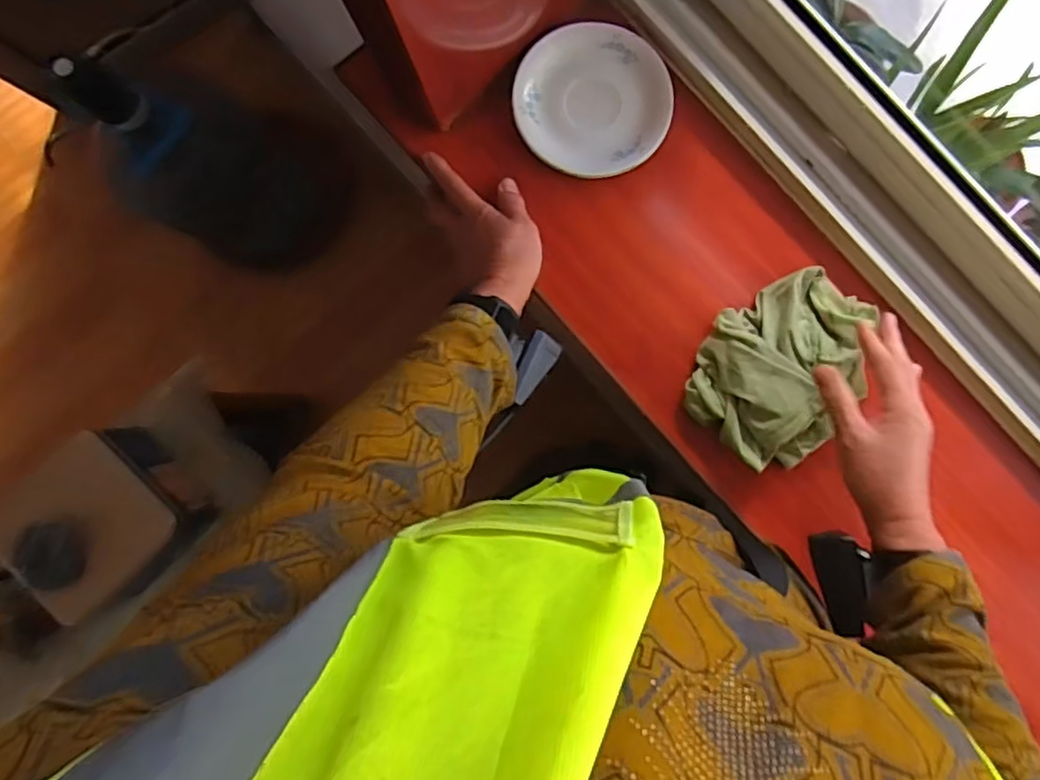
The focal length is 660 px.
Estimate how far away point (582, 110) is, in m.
0.60
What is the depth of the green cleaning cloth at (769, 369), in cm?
58.5
